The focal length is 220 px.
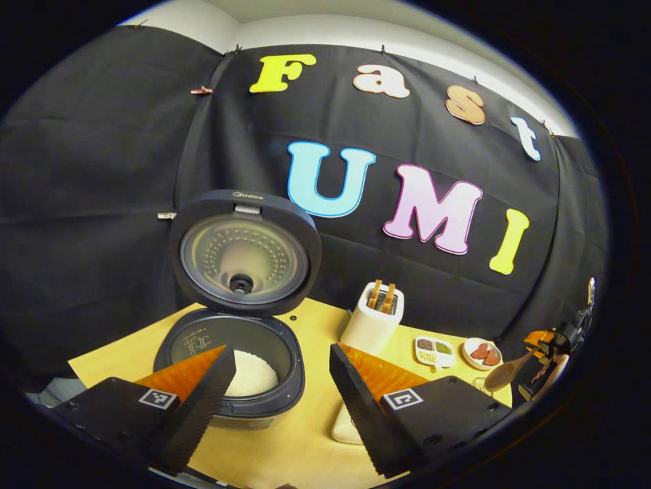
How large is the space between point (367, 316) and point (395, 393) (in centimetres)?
46.2

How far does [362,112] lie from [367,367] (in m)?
0.900

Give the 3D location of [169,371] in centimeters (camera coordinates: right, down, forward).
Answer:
(-8.2, 8.1, 7.6)

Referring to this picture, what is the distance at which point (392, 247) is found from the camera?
776 millimetres

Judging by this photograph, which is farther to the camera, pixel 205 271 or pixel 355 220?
pixel 355 220

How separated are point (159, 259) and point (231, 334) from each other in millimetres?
707

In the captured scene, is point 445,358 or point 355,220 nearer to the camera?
point 445,358

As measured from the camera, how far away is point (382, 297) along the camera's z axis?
2.028 ft

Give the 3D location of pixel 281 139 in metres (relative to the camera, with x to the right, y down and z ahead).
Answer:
(-0.157, -0.482, 0.770)

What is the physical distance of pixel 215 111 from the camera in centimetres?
75.5

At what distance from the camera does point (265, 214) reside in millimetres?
253

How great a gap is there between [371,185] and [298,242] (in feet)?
1.828

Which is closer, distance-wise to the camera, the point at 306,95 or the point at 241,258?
the point at 241,258

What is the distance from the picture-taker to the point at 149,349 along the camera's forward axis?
0.315 meters

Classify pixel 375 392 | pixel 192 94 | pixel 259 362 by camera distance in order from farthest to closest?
pixel 192 94, pixel 259 362, pixel 375 392

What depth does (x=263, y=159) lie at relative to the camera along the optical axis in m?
0.795

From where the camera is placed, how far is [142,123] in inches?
19.18

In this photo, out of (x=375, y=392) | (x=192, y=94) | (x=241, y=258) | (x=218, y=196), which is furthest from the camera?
(x=192, y=94)

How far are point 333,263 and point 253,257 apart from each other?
0.524 metres

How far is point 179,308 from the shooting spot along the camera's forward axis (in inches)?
34.11

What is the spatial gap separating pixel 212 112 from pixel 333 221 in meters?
0.838

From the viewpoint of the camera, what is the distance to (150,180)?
2.079 feet

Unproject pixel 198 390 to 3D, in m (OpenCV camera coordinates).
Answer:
(-0.054, 0.078, 0.066)
